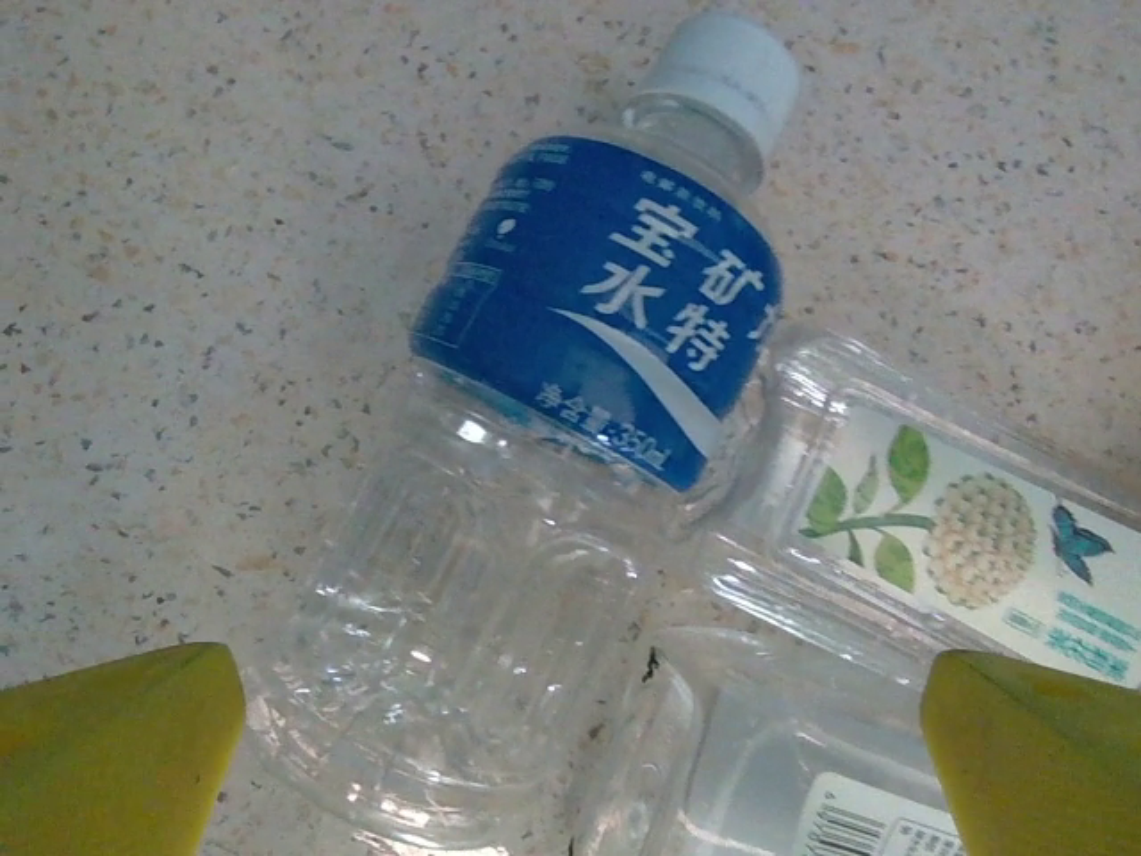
Operator: Give me the width of the blue label near (571,357), please. (in millimeters) Roughly is fine. Number only.
Robot: 58
Operator: i need the depth for the leaf label near (945,537)
(in millimeters) Roughly is fine. Number only.
Robot: 126
